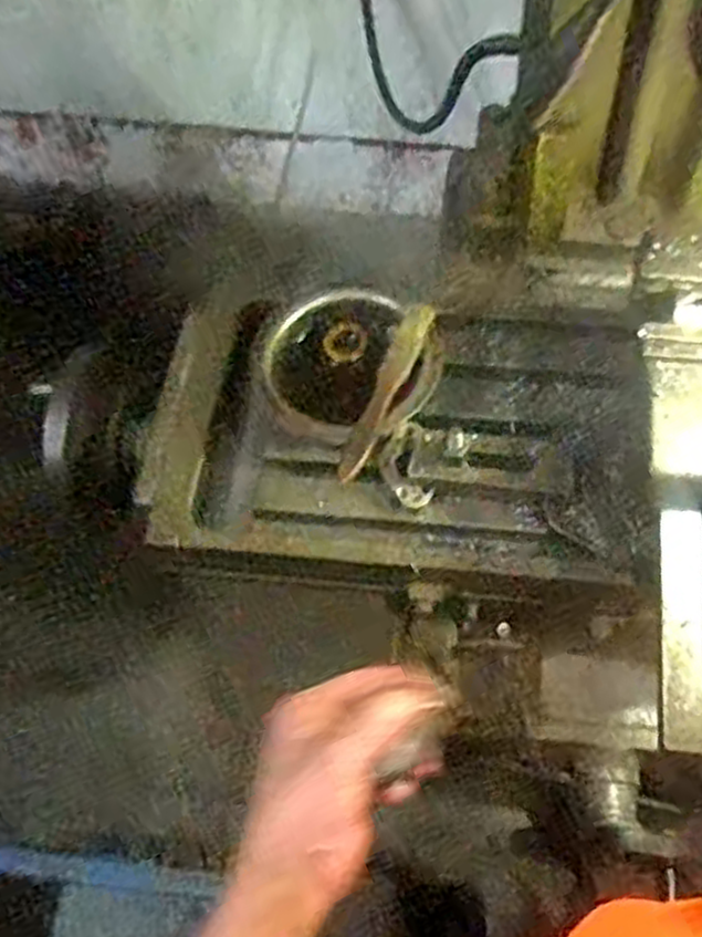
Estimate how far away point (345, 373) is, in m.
0.60
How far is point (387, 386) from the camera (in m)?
0.59
